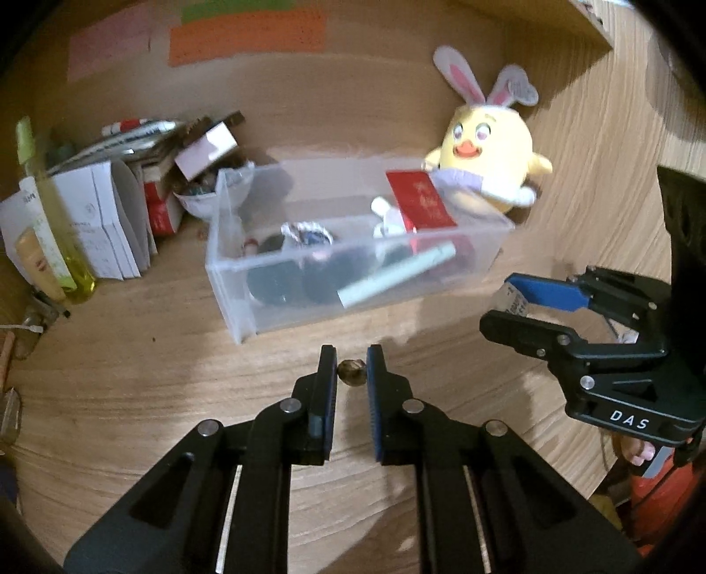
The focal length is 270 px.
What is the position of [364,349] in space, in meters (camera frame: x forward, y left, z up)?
(0.202, -0.009, -0.048)

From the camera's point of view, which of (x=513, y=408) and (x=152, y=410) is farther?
(x=513, y=408)

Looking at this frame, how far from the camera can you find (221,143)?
250mm

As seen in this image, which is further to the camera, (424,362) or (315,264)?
(424,362)

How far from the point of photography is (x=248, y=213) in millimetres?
284

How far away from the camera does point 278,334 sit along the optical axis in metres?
0.204

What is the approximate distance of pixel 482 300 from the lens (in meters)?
0.251

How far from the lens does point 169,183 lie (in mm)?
248

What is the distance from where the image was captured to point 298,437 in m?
0.070

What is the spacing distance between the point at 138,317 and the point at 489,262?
0.347 m

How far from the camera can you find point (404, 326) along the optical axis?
22.0cm

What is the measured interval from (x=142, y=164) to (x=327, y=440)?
298 mm

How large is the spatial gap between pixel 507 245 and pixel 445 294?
166 millimetres

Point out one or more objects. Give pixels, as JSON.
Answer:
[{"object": "clear plastic box", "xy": [229, 269]}]

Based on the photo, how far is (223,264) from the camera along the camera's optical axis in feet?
0.465

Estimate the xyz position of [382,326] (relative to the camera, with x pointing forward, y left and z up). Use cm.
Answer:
(21.9, -2.4, -3.3)

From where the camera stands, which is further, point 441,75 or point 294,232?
point 441,75

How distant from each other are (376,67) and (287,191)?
23.2 cm
